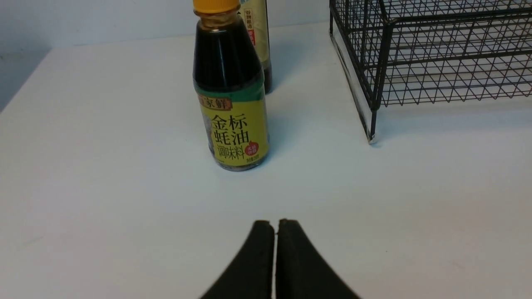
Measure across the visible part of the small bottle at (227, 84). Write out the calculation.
Physical size ≈ 5.4 cm
Opposite edges: (194, 87), (263, 81)
Apparent size = √((263 - 194)² + (87 - 81)²) = 69 px
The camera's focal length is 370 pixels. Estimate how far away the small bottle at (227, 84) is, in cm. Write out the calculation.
Distance from the camera = focal length × physical size / apparent size = 370 × 5.4 / 69 = 29.0 cm
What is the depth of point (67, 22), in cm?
53.4
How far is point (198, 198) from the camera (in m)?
0.32
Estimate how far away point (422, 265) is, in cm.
26.0
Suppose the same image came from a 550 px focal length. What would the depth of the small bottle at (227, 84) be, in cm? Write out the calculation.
Distance from the camera = focal length × physical size / apparent size = 550 × 5.4 / 69 = 43.0 cm
